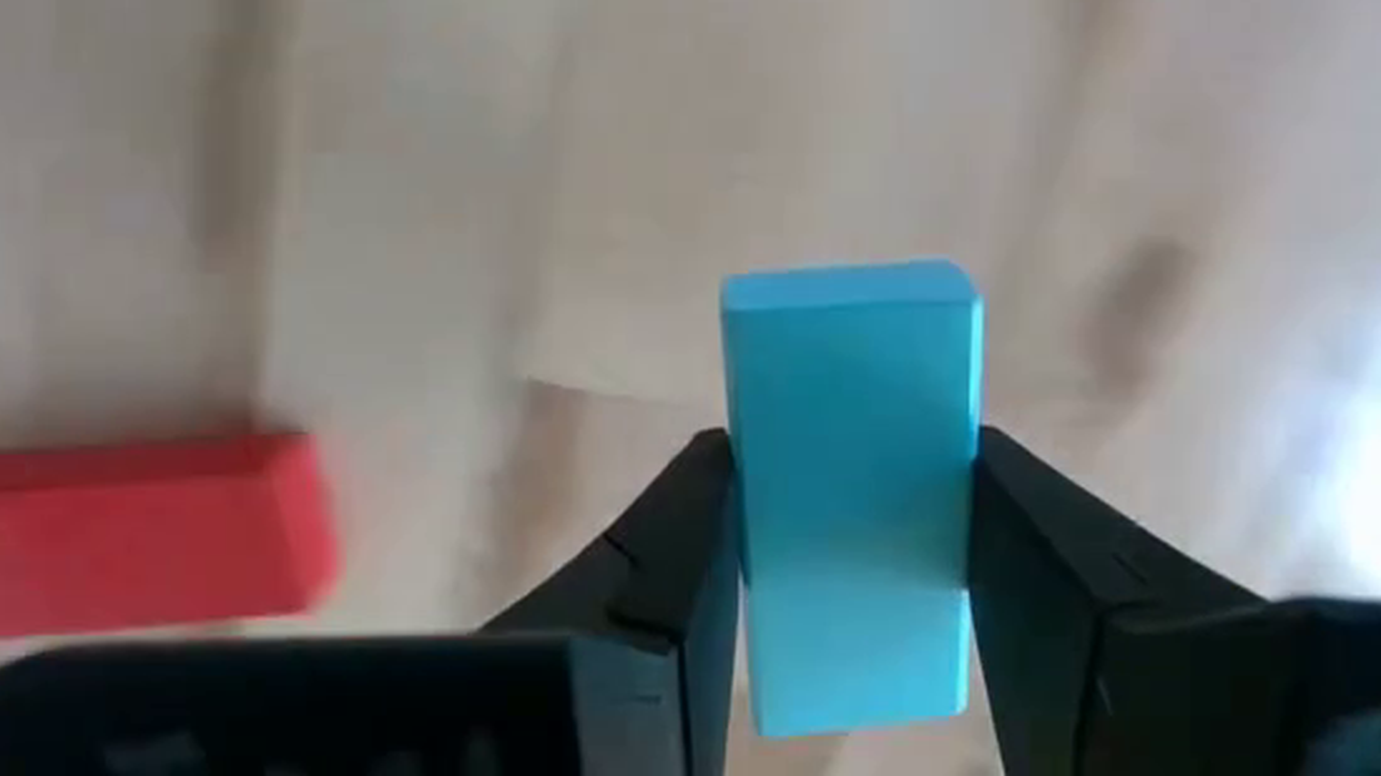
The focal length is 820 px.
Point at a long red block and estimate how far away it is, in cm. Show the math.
Pixel: (159, 533)
Endpoints: (130, 447), (142, 625)
Apparent span = sqrt((142 - 130)^2 + (625 - 447)^2) = 178 px
Physical span ≈ 3.1 cm
Distance = focal length * physical span / apparent span = 820 * 3.1 / 178 = 14.3 cm
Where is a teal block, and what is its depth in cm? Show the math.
Pixel: (852, 340)
Endpoints: (742, 506), (970, 490)
Apparent span = sqrt((970 - 742)^2 + (506 - 490)^2) = 229 px
Physical span ≈ 2.6 cm
Distance = focal length * physical span / apparent span = 820 * 2.6 / 229 = 9.3 cm
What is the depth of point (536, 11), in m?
0.13
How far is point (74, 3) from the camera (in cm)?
11.8
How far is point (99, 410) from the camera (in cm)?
13.8
